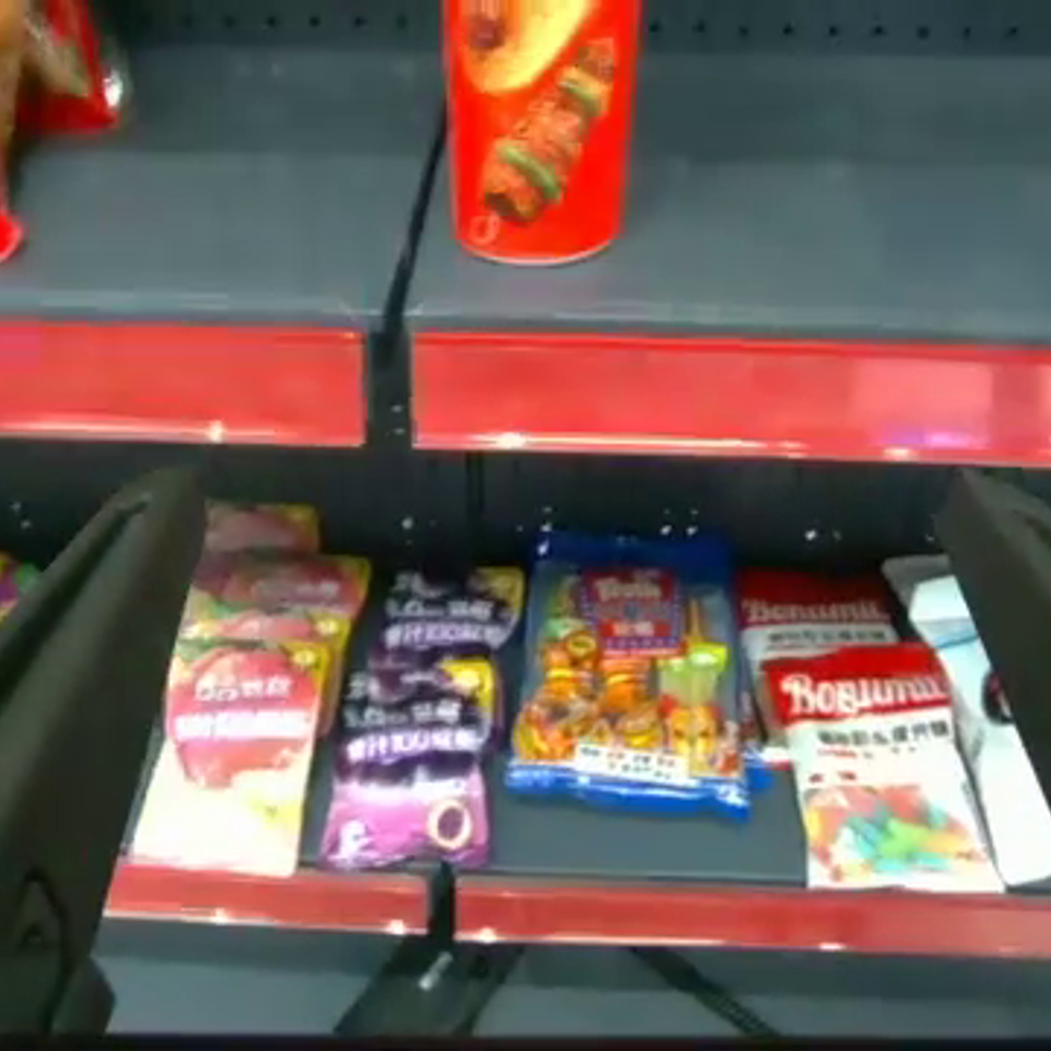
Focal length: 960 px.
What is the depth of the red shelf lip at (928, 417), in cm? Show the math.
Physical size ≈ 3.9 cm
Opposite edges: (927, 459), (930, 345)
Apparent size = √((930 - 927)² + (459 - 345)²) = 114 px
Depth = focal length · physical size / apparent size = 960 · 3.9 / 114 = 32.8 cm
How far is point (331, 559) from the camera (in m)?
0.792
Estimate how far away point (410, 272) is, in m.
0.362
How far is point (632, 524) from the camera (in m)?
0.788
